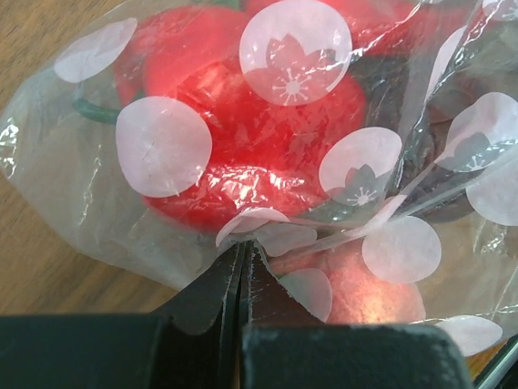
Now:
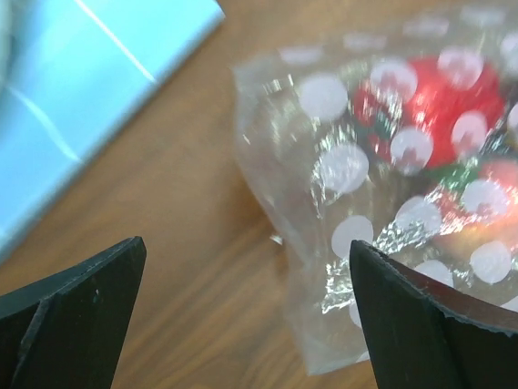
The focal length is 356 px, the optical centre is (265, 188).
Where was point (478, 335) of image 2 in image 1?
on the gripper
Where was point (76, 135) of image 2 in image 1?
out of view
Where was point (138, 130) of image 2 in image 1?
out of view
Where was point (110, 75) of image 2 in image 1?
out of view
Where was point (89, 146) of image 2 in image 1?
out of view
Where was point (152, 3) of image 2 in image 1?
out of view
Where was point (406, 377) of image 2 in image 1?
on the gripper
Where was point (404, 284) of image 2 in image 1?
on the gripper
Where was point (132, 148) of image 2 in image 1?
out of view
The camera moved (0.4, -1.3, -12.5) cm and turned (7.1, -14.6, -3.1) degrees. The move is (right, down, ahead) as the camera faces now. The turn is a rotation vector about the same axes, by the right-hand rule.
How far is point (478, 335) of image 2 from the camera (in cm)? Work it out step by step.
Same point in image 1: it moves with the camera, so can't triangulate
Depth by eye ≈ 6.2 cm
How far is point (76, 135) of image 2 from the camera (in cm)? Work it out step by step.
Same point in image 1: out of view, so can't triangulate
Depth by eye ≈ 28.1 cm
